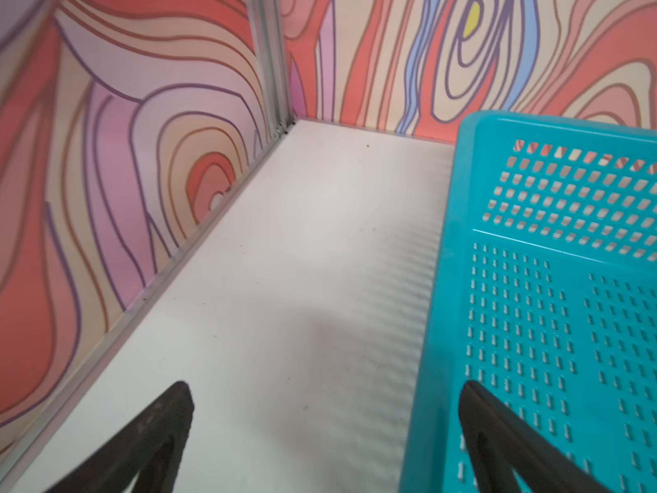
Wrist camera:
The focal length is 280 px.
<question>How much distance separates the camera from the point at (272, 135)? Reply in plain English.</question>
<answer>The point at (272, 135) has a depth from the camera of 484mm.</answer>
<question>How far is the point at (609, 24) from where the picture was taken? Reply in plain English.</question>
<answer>The distance between the lens and the point at (609, 24) is 296mm.</answer>
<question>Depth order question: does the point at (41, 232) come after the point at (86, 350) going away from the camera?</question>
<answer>Nope.</answer>
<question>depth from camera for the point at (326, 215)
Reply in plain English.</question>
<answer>The point at (326, 215) appears at a camera distance of 317mm.</answer>
